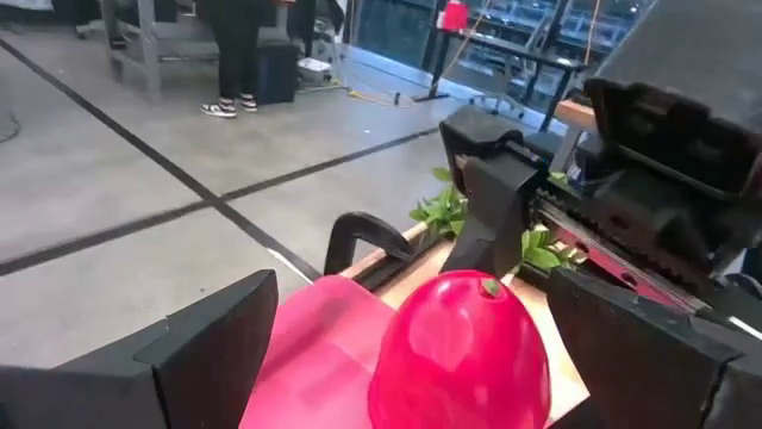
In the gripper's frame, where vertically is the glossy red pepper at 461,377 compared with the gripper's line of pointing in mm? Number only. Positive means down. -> 18
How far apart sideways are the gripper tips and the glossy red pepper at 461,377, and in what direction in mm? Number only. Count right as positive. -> 10
